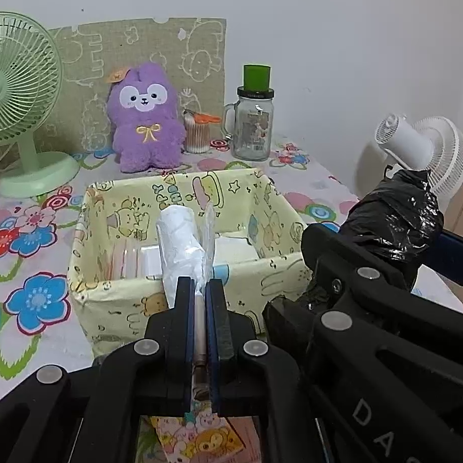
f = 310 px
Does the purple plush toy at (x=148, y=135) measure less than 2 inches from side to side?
No
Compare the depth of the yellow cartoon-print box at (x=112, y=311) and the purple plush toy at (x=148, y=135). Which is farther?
The purple plush toy
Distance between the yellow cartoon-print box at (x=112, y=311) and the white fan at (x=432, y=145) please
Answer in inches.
Roughly 33.4 inches
